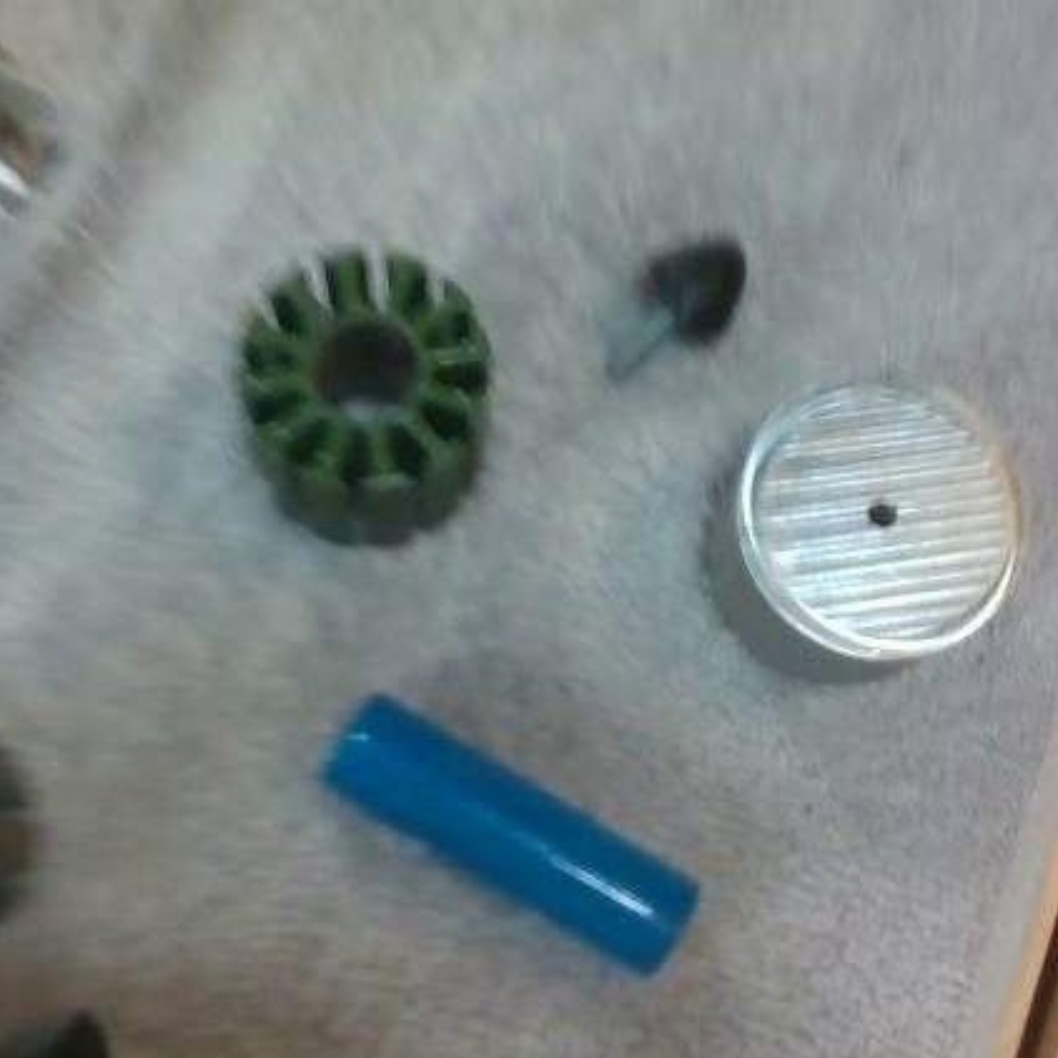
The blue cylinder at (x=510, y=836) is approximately 17 mm in width.
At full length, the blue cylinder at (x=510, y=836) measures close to 61 mm.
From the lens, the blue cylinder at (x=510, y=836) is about 235 mm away.
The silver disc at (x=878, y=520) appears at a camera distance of 243 mm.
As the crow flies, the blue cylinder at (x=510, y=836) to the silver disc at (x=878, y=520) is 77 mm.
